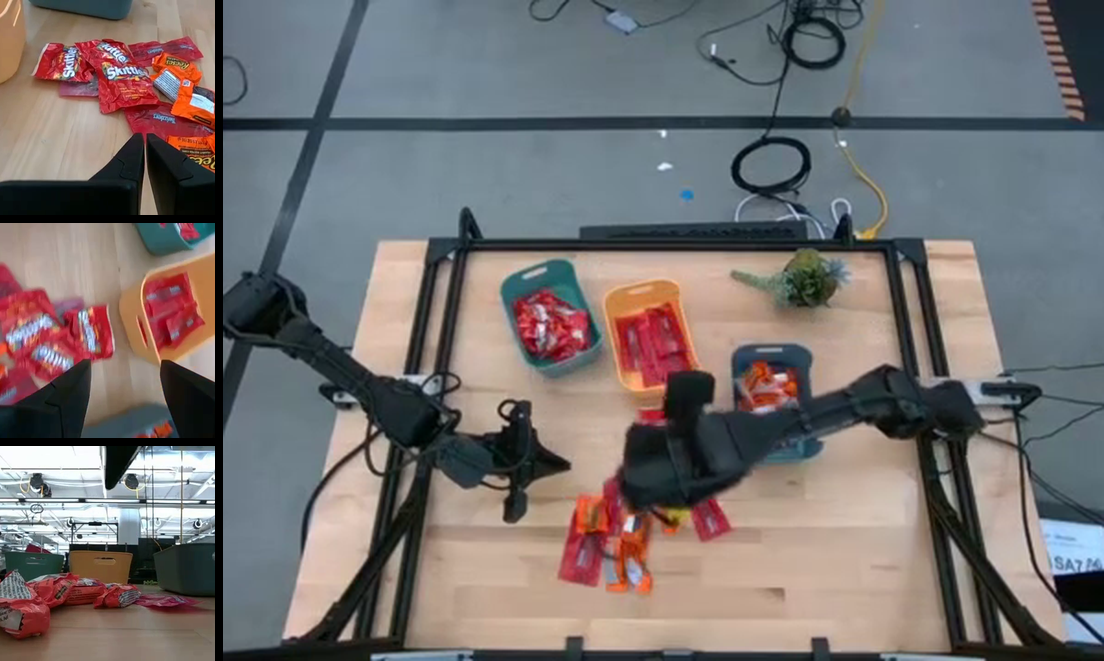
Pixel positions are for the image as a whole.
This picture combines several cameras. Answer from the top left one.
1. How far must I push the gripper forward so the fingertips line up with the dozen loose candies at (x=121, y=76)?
About 13.2 cm
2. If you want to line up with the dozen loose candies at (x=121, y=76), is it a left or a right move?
Left
